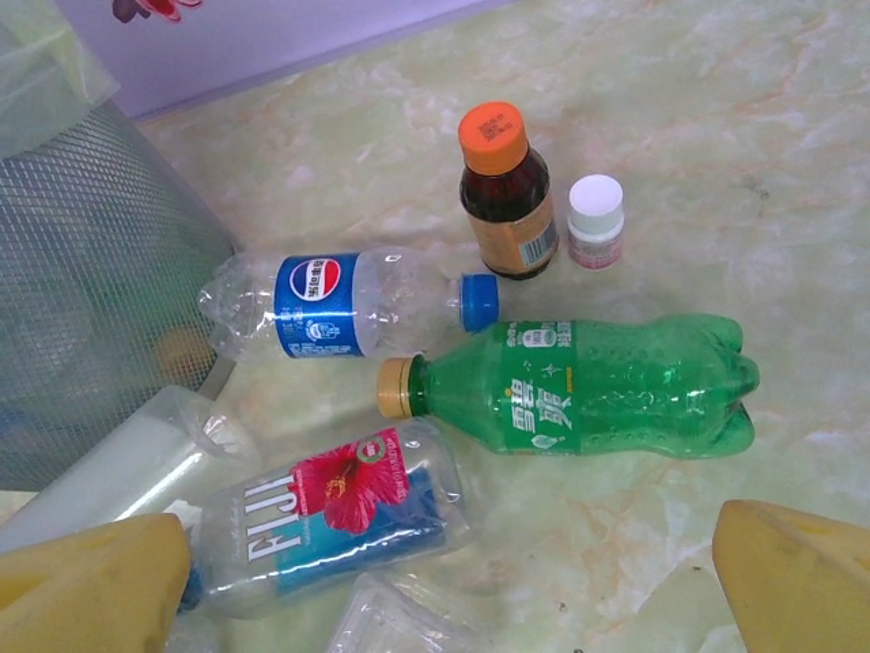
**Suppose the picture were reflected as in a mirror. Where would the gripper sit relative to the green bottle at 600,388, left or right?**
right

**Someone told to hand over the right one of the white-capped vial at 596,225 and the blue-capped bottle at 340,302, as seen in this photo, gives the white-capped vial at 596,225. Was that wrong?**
no

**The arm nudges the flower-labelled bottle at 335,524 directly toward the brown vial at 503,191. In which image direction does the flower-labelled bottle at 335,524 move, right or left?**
right

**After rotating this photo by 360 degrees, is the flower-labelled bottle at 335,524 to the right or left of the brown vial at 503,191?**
left

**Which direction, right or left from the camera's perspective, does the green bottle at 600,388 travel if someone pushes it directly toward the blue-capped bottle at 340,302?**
left

